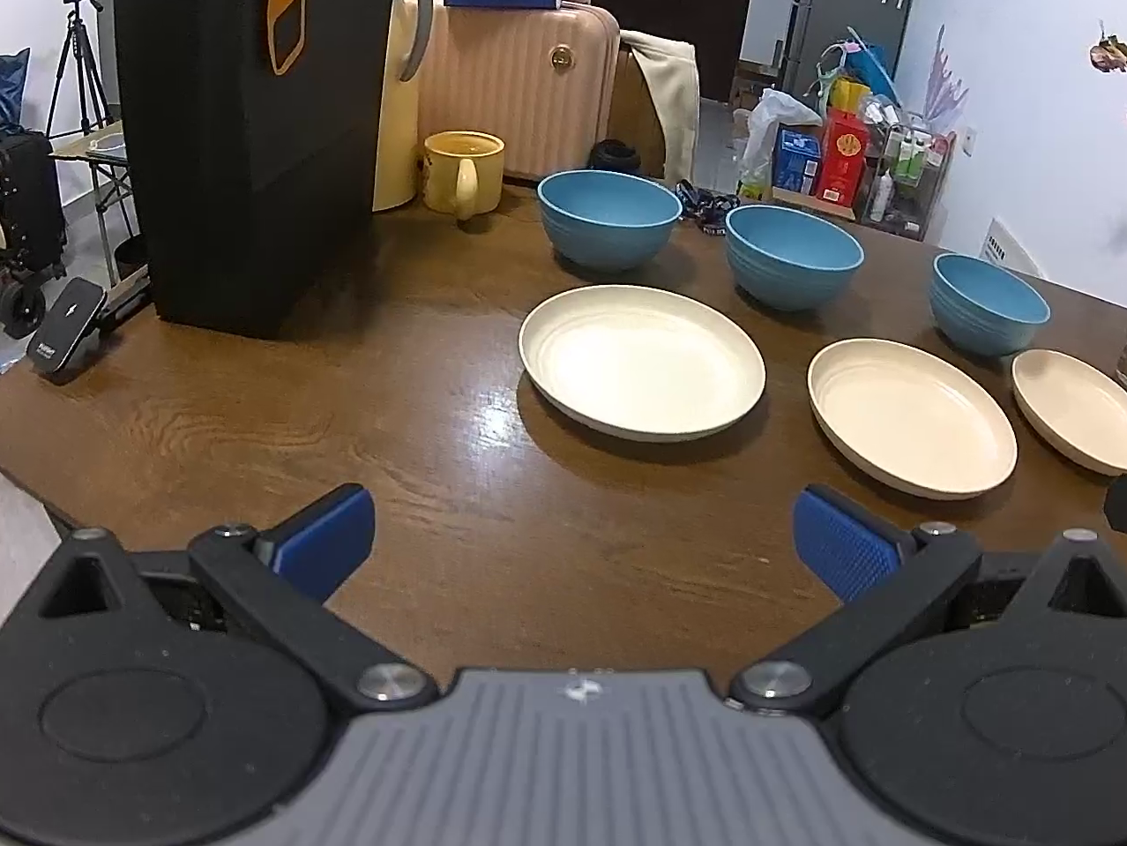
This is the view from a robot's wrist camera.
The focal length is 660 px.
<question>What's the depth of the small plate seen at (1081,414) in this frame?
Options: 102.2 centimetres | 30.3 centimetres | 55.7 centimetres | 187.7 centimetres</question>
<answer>55.7 centimetres</answer>
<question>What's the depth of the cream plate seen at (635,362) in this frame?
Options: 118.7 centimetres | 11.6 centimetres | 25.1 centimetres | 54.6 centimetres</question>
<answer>54.6 centimetres</answer>
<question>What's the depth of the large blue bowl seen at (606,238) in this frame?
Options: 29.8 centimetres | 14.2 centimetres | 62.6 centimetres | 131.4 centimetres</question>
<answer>62.6 centimetres</answer>
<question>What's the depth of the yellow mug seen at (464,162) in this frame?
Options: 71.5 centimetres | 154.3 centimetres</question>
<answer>71.5 centimetres</answer>
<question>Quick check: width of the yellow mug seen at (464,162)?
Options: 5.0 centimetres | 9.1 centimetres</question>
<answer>9.1 centimetres</answer>
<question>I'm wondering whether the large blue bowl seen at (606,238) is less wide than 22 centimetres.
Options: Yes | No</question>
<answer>Yes</answer>
